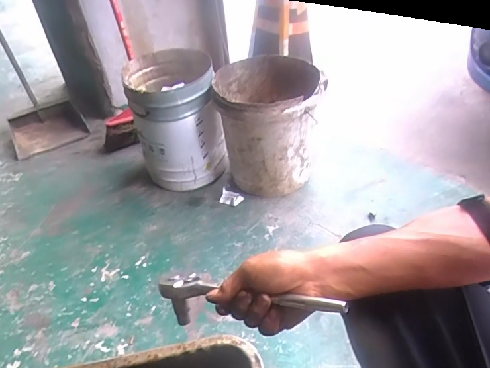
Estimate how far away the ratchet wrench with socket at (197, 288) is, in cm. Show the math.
Endpoints: (175, 315), (347, 303)
Actual span ≈ 19.0 cm
Span in the image = √((347 − 175)² + (315 − 303)²) = 172 px
Focal length ≈ 380 px
Depth = focal length × actual span ÷ span in the image = 380 × 19.0 ÷ 172 = 42.0 cm
